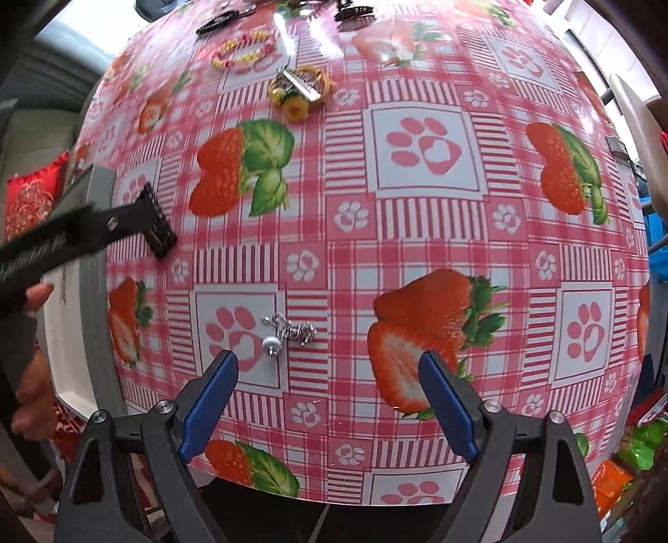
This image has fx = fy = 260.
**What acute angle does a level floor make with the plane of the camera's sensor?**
Approximately 11 degrees.

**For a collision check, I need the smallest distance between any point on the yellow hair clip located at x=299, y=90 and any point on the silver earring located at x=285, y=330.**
Approximately 129 millimeters.

